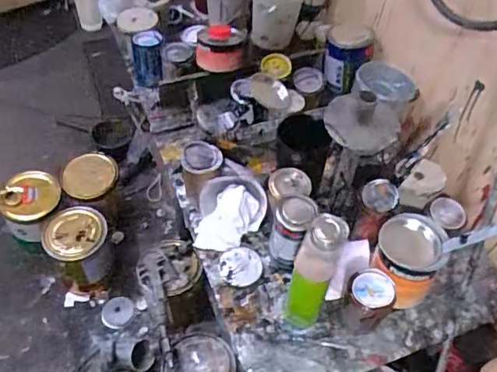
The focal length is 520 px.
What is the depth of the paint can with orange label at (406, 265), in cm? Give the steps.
Edge pixels: (410, 212), (410, 307)
Real size ≈ 15.8 cm
Apparent size = 307 - 212 = 95 px
Depth = focal length · real size / apparent size = 520 · 15.8 / 95 = 86.5 cm
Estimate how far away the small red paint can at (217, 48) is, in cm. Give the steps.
Edge pixels: (195, 48), (244, 48)
Real size ≈ 10.6 cm
Apparent size = 244 - 195 = 49 px
Depth = focal length · real size / apparent size = 520 · 10.6 / 49 = 112.5 cm
